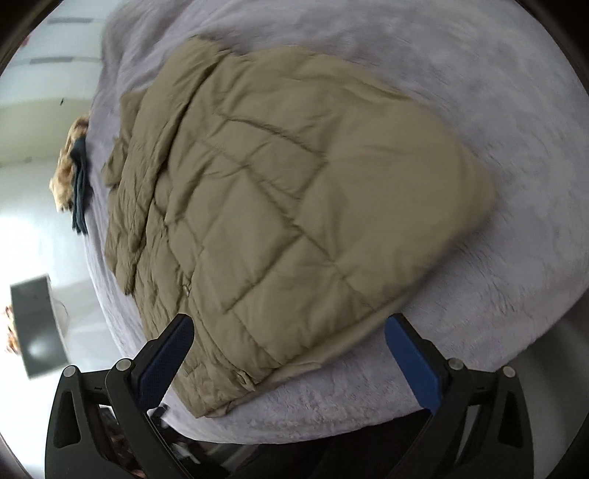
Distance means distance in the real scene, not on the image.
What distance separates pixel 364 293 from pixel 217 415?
320 mm

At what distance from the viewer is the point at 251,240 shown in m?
0.171

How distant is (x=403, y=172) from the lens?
11.1 cm

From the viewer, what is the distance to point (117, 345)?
0.714m

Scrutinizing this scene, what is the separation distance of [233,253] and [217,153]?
0.096 m

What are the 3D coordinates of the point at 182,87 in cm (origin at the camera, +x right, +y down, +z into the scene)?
(-13.5, -20.6, 20.8)

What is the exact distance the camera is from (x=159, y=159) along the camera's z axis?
250mm

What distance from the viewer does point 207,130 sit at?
202mm

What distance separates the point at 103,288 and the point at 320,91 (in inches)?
36.69

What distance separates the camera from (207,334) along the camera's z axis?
211 mm

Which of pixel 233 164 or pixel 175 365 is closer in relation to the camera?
pixel 175 365

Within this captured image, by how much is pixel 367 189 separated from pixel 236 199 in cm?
10.3

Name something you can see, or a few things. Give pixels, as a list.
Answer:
- walls [33,147]

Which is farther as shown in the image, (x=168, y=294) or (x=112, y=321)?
(x=112, y=321)

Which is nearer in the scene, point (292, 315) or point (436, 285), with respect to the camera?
point (436, 285)

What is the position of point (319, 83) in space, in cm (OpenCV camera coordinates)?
(2.2, -12.5, 13.5)

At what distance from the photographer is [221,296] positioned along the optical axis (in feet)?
0.636

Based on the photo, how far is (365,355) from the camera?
0.516ft
